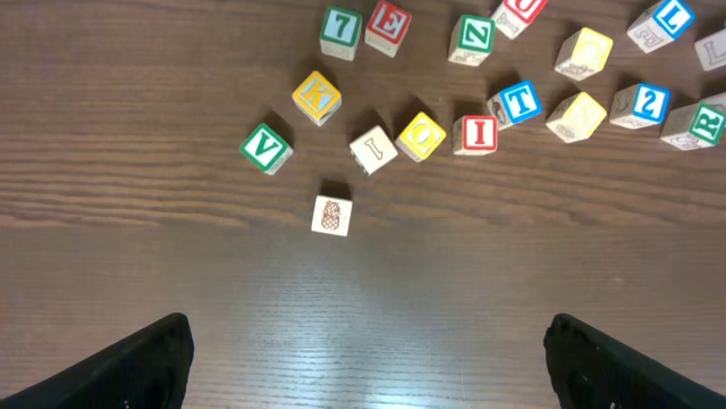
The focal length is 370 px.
* **direct distance the pineapple-picture block at pixel 330,214–the spot at pixel 506,378 (centimeters):** 23.0
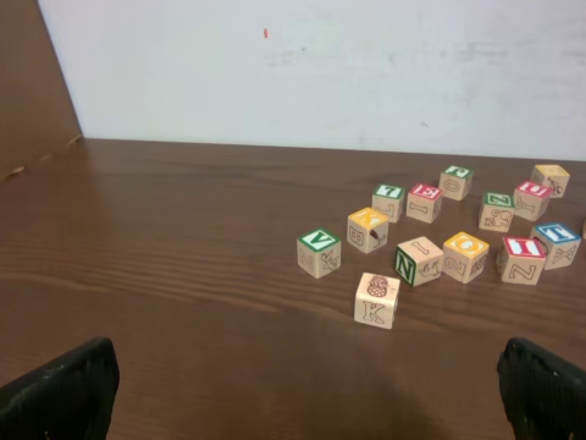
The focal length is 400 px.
* **direct distance the white wall at pixel 401,61–the spot at pixel 401,377 (centimeters):** 42.5
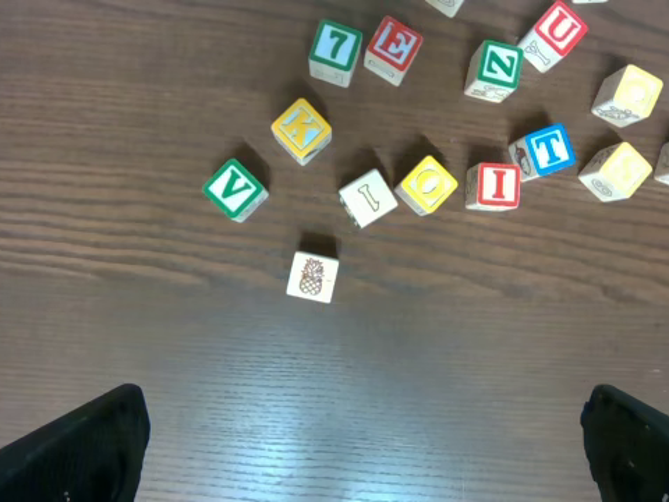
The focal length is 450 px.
* **direct distance the spot at pixel 0,388–the pineapple block at pixel 312,276 (centimeters):** 23.7
